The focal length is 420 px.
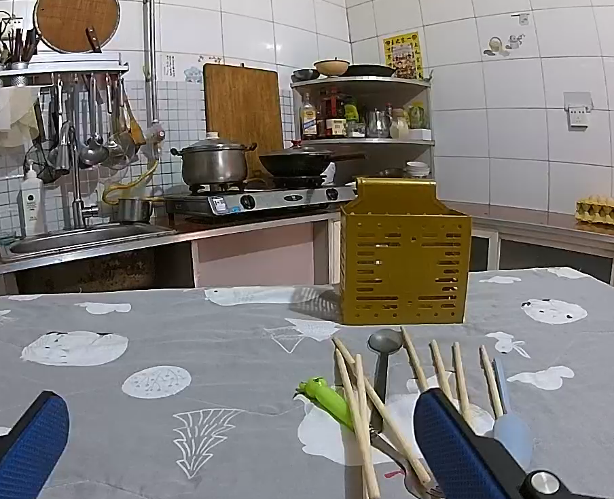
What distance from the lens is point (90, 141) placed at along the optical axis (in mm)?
1410

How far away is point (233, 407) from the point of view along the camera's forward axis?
0.30 metres

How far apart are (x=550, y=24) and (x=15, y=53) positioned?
7.470 ft

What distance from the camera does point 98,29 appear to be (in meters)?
1.39

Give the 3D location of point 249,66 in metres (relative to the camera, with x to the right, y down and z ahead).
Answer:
(-0.257, -0.912, 1.943)

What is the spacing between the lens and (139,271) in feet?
3.90

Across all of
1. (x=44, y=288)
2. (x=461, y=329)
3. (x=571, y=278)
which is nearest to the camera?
(x=461, y=329)

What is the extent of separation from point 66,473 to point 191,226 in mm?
1146

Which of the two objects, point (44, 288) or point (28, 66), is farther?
point (28, 66)

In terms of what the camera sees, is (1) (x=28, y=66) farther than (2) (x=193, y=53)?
No

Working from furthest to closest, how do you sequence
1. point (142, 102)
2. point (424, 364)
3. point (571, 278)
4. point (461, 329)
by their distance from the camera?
point (142, 102) > point (571, 278) > point (461, 329) > point (424, 364)

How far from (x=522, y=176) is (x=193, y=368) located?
1.94m

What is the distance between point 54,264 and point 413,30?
7.079ft

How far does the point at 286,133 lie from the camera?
2.14 meters

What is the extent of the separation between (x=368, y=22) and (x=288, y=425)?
101.02 inches

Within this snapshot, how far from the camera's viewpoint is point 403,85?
2095 millimetres

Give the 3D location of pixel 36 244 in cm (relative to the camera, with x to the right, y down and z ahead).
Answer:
(-83.3, -2.7, 111.2)

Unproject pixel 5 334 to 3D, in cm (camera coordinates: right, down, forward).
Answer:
(-35.2, 9.7, 39.5)

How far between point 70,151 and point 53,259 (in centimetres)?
61.3

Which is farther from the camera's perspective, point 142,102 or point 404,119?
point 404,119

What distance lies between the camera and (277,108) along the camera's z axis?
6.764 ft

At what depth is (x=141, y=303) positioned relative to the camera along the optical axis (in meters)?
0.53

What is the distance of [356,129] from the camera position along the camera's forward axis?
6.960ft
